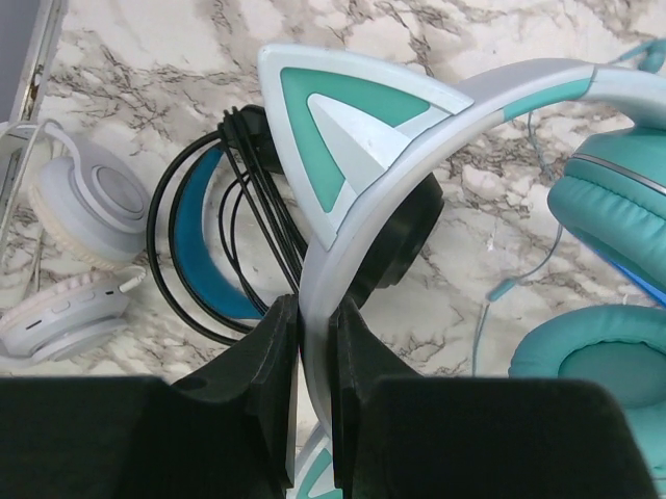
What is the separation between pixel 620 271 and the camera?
1.131 feet

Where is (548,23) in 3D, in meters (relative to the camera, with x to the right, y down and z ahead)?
(0.177, -0.193, 0.337)

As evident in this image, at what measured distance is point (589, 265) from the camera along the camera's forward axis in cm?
34.7

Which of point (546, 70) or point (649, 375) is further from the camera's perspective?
point (649, 375)

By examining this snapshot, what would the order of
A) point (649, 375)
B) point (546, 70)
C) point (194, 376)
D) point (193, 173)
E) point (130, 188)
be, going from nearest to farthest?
1. point (194, 376)
2. point (546, 70)
3. point (649, 375)
4. point (193, 173)
5. point (130, 188)

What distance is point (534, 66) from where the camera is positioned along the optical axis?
0.108 m

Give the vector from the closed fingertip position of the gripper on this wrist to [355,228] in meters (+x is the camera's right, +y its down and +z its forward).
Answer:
(0.012, -0.026, -0.037)

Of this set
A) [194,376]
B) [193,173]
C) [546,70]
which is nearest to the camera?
[194,376]

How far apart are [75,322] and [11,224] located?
0.468 ft

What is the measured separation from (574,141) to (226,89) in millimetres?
298

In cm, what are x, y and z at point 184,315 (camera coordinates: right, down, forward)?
(-11.9, 4.8, 31.8)

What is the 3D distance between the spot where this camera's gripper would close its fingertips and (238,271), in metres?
0.211

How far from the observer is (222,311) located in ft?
1.138

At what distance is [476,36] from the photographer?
338mm

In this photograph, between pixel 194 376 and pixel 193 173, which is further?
pixel 193 173

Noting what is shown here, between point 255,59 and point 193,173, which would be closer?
point 193,173

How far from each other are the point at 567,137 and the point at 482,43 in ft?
0.352

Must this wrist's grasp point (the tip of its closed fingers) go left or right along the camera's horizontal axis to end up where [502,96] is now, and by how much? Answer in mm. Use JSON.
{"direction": "right", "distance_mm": 49}

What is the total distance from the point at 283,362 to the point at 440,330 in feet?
0.925

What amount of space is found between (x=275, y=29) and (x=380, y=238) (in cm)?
21.6

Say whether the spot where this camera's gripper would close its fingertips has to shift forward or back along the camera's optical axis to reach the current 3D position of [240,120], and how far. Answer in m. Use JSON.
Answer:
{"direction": "forward", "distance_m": 0.138}

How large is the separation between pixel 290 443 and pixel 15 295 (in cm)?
37.3

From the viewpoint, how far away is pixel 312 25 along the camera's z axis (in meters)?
0.340

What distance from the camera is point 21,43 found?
35.9 centimetres

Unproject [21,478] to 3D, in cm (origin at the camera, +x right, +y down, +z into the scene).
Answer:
(-2.3, 1.6, 3.0)

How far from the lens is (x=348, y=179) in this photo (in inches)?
4.40

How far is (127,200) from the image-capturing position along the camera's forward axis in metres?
0.308
